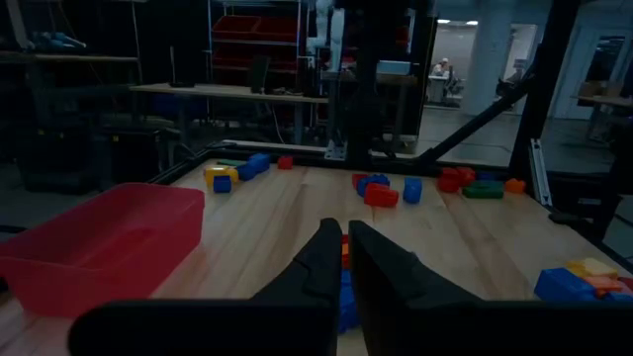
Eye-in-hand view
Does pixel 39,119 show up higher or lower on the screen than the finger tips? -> Higher
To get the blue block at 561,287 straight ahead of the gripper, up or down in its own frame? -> down
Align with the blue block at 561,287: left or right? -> right
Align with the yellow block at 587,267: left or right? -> right
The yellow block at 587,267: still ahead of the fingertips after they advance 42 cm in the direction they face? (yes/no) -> No
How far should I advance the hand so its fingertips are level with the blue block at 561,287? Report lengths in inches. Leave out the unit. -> 7.3
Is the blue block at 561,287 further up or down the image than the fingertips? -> Down
